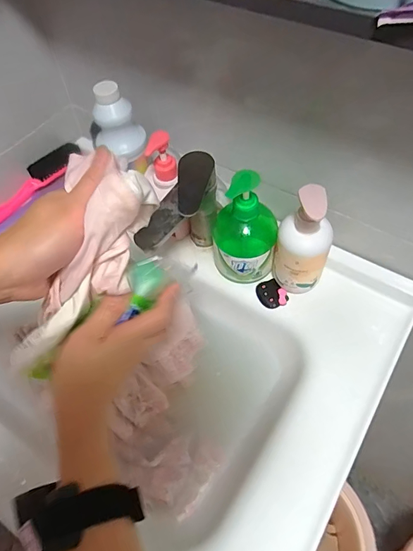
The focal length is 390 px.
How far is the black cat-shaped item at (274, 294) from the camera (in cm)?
52.8
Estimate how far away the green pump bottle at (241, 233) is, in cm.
48.7
